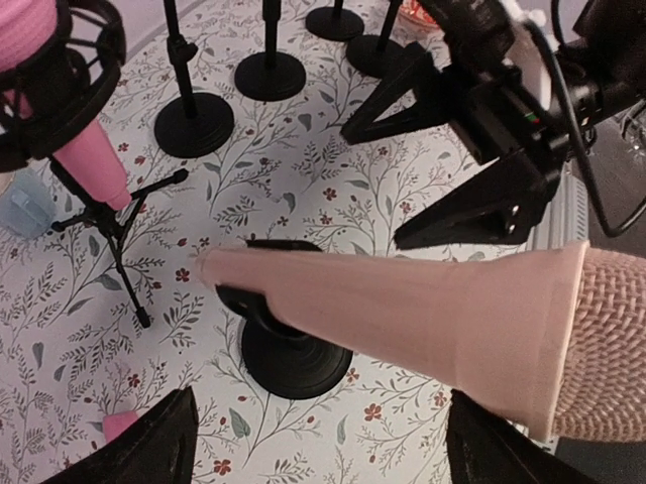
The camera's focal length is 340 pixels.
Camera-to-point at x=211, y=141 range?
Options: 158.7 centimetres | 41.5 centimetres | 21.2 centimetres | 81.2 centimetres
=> 41.5 centimetres
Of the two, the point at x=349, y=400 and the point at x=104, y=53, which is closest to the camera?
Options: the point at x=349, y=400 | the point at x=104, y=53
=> the point at x=104, y=53
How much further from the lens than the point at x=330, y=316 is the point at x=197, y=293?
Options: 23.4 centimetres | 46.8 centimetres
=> 23.4 centimetres
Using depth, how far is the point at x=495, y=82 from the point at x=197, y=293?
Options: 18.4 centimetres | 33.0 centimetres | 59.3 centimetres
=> 33.0 centimetres
